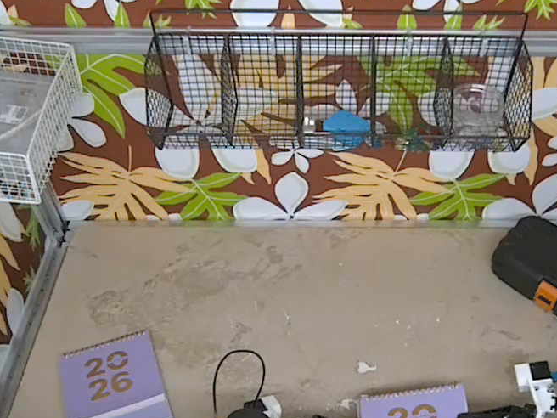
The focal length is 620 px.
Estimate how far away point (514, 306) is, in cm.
111.0
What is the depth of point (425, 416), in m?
0.880
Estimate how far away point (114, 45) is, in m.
0.951
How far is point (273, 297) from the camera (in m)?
1.128
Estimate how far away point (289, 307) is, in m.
1.105
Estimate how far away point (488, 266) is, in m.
1.164
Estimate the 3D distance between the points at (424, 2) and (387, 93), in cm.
14.5
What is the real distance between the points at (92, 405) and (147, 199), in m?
0.444
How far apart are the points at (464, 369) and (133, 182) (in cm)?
70.7
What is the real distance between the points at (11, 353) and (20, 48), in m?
0.515
